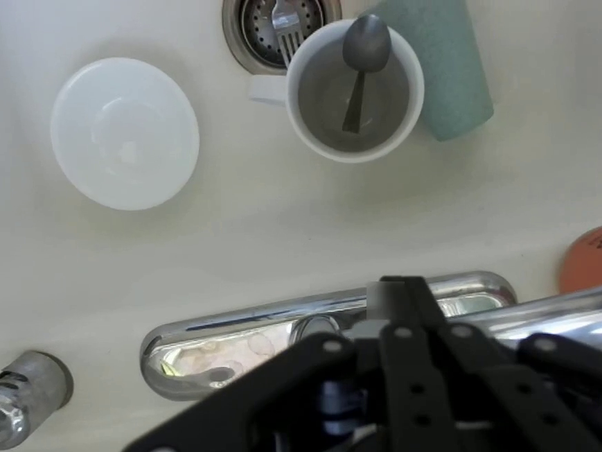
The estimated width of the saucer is 14 centimeters.
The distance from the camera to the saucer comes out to 49 centimeters.
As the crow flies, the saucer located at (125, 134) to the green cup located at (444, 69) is 30 centimeters.
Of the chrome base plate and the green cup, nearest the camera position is the chrome base plate.
